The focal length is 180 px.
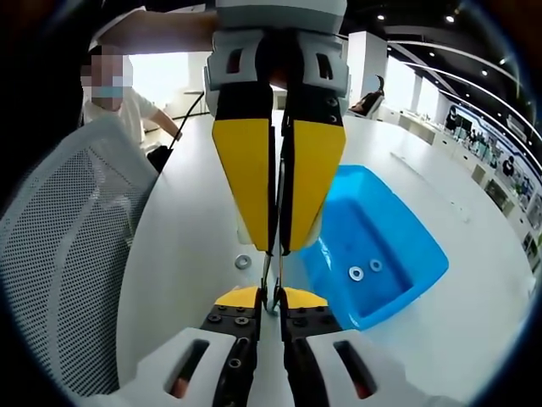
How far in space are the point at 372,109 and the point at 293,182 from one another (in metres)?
2.38

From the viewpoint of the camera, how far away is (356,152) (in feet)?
1.27

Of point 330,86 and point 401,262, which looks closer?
point 330,86

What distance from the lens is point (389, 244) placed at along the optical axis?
16.9 cm

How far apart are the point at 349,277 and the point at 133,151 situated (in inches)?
14.32

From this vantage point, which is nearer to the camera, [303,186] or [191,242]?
[303,186]

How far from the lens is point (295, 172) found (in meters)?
0.06

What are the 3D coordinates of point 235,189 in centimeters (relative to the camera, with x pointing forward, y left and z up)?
(6.1, 1.3, 0.6)

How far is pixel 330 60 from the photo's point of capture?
67 mm

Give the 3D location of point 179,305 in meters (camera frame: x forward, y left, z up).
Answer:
(0.122, 0.080, -0.084)

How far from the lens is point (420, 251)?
0.420ft

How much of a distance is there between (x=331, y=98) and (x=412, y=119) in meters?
3.34

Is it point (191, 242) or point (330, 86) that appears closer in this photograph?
point (330, 86)

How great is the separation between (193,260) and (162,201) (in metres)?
0.12

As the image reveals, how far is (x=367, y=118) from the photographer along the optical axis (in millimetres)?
1802

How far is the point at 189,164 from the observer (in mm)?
308

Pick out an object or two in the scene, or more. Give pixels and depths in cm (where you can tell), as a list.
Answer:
- tweezers [268,275]
- blue container [418,245]: 13.1 cm
- worktop [187,254]: 16.3 cm

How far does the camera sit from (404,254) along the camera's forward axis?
14.8 cm
